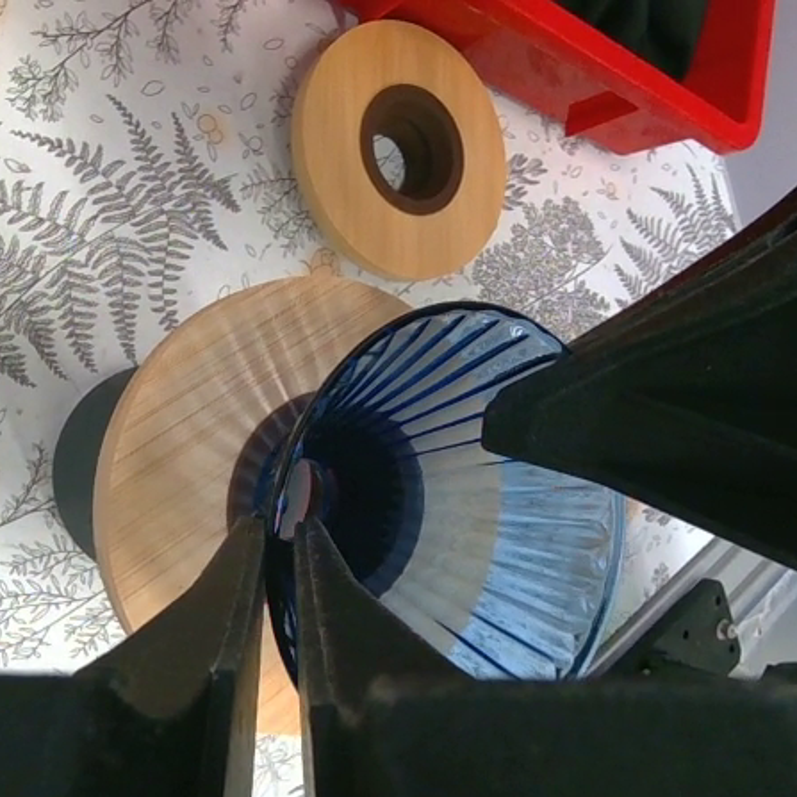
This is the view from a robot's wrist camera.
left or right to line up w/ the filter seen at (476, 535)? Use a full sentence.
The filter seen at (476, 535) is positioned to the gripper's right.
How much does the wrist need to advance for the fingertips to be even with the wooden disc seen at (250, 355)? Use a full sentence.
Only counting the approach direction, the wooden disc seen at (250, 355) is forward of the fingertip plane by 54 mm.
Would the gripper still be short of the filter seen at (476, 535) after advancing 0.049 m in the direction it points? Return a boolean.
false
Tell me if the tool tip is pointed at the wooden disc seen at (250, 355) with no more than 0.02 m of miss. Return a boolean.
true
